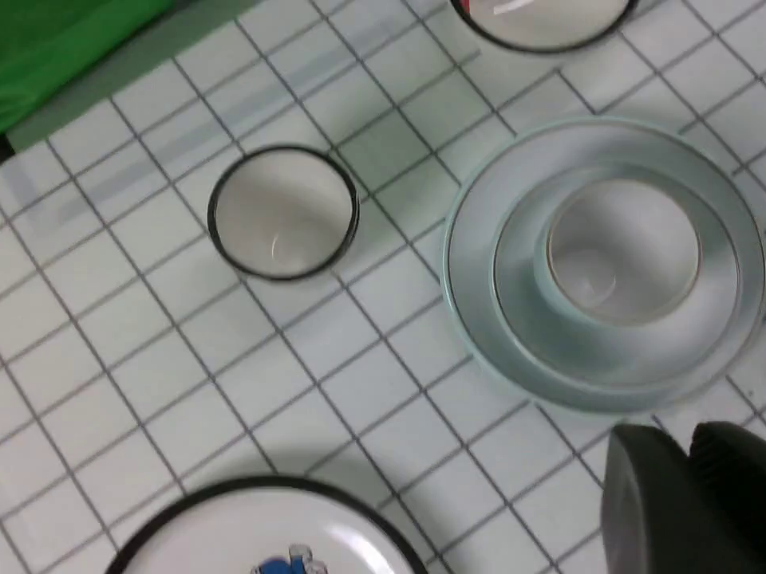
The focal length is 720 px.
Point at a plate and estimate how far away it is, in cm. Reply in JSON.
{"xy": [607, 144], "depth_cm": 42.2}
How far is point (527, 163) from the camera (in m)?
0.42
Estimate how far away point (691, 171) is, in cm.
41.8
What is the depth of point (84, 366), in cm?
42.2
